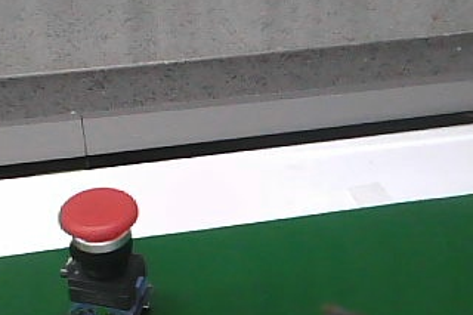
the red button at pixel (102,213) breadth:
3.6 centimeters
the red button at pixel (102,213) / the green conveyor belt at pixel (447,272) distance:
20.0 centimeters
